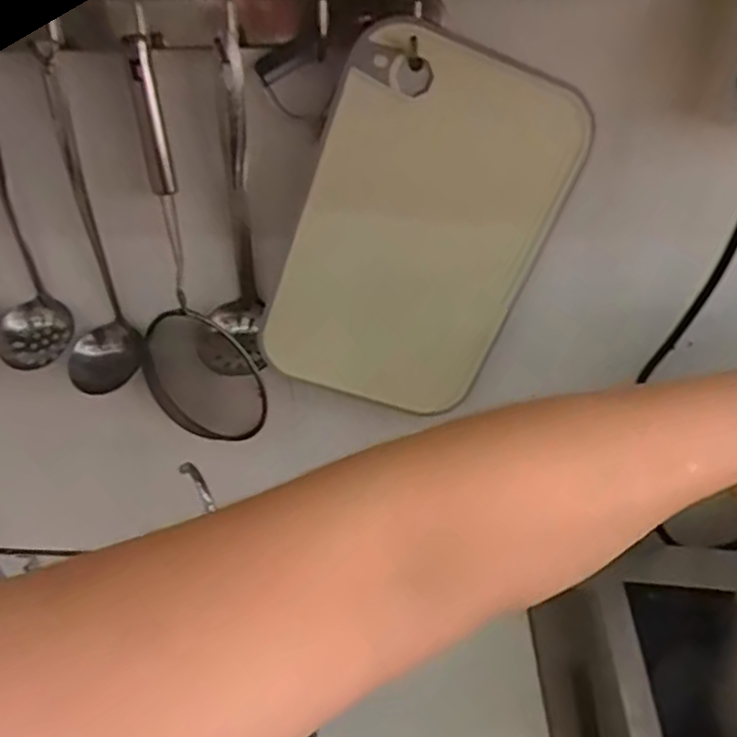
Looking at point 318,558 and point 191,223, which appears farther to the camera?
point 191,223

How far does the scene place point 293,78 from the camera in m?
0.49

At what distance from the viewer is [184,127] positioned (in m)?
0.53

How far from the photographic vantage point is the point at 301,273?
0.53 metres

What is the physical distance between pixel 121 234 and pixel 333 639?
46.5 cm

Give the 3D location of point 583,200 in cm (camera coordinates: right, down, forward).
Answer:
(17.0, -13.3, 52.0)

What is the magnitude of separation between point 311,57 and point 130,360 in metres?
0.30

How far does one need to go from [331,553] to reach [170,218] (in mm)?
415

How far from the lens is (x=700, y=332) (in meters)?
0.57

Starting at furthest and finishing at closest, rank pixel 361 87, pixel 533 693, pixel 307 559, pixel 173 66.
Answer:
pixel 533 693
pixel 173 66
pixel 361 87
pixel 307 559

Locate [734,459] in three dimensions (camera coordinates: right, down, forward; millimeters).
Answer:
(149, 37, 268)

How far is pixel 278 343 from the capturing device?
21.63 inches

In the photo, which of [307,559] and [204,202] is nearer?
[307,559]

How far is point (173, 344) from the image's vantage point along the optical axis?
56.8 centimetres

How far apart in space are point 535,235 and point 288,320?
215mm

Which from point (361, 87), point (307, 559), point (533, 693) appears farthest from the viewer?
point (533, 693)

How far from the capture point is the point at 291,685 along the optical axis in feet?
0.57

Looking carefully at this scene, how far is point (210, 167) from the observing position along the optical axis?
1.792 feet

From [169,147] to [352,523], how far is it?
0.43m

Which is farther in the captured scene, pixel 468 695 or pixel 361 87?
pixel 468 695

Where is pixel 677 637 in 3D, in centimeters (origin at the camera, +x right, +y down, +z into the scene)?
(28.0, 24.4, 59.5)

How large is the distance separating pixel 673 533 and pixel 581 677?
176 mm

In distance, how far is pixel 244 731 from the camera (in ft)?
0.55
